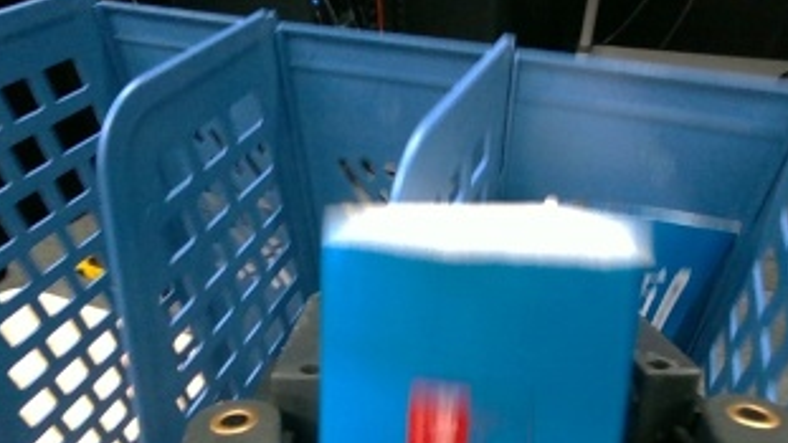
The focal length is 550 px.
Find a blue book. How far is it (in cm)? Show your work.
Position in the image: (480, 294)
Endpoints: (323, 394), (627, 394)
Size in the image = 627 − 323 = 304 px
True size ≈ 3.7 cm
Distance = focal length × true size ÷ size in the image = 550 × 3.7 ÷ 304 = 6.7 cm
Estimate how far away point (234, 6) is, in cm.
130.6
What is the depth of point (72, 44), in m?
0.202
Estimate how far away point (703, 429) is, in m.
0.070
